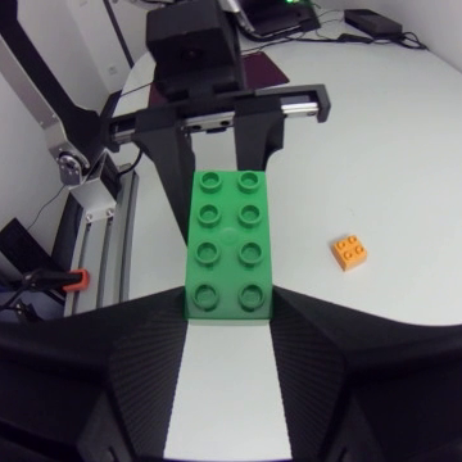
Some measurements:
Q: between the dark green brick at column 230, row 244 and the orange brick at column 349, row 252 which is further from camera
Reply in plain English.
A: The orange brick is farther.
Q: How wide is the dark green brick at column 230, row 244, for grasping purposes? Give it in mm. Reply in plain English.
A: Somewhere near 31 millimetres.
